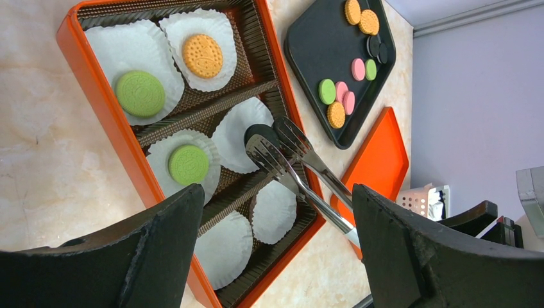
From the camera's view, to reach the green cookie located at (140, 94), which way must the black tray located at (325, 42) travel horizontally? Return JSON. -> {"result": "left"}
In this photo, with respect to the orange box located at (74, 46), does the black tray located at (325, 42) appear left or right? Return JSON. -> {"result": "right"}
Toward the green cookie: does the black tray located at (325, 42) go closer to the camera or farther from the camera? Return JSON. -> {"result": "closer"}
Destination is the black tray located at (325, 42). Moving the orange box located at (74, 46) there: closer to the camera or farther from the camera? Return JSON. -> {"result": "farther"}
